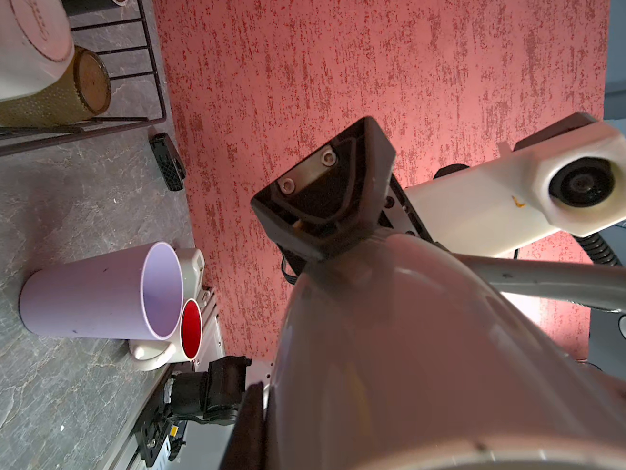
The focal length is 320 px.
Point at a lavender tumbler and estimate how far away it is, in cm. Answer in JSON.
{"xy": [113, 295], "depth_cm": 27.7}
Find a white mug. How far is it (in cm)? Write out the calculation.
Pixel: (154, 352)
Edge pixels: (136, 367), (201, 321)
Size in the image = √((201 − 136)² + (367 − 321)²) = 80 px
Actual size ≈ 11.9 cm
Distance = focal length × actual size ÷ size in the image = 320 × 11.9 ÷ 80 = 47.6 cm
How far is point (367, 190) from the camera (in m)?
0.104
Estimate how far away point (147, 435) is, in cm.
46.2
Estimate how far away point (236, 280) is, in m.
0.841
